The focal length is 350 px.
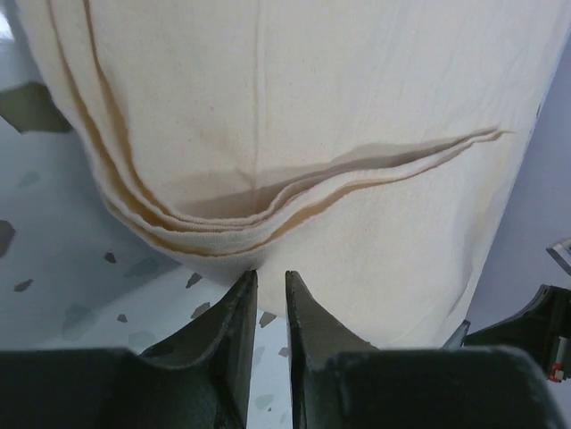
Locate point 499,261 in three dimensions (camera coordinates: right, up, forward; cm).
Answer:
(41.2, -8.7, 68.3)

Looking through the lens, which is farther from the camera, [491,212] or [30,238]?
[491,212]

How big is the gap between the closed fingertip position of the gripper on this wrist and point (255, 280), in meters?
0.013

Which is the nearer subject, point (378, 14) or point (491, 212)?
point (378, 14)

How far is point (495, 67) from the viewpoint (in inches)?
12.74

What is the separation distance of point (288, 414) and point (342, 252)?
0.499 feet

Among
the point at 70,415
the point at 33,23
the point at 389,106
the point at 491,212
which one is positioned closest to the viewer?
the point at 70,415

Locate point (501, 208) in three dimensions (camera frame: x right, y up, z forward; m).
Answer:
(0.366, 0.015, 0.599)

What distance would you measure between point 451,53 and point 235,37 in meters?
0.190

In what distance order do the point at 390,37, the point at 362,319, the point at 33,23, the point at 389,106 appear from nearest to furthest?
the point at 33,23, the point at 390,37, the point at 389,106, the point at 362,319

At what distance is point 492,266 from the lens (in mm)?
694

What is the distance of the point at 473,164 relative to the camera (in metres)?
0.348

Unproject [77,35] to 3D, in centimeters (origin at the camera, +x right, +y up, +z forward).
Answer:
(-5.8, 4.9, 9.3)

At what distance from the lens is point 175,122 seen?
125mm

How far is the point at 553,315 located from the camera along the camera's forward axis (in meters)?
0.383

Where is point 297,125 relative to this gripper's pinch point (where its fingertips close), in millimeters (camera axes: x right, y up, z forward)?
(11, 69, 21)

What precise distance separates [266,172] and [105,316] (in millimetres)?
91

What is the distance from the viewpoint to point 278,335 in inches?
9.09

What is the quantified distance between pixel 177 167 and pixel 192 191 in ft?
0.041

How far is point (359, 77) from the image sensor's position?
0.188 meters

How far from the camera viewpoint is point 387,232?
0.854 ft

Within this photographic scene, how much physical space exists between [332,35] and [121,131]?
10.9cm

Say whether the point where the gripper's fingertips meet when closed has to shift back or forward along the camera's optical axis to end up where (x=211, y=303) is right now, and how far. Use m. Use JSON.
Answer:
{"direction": "forward", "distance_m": 0.027}

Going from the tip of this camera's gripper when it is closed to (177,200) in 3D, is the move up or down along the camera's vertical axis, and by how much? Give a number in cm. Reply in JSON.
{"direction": "up", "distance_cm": 3.1}

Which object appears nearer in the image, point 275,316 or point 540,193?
point 275,316

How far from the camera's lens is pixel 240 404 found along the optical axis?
88 millimetres
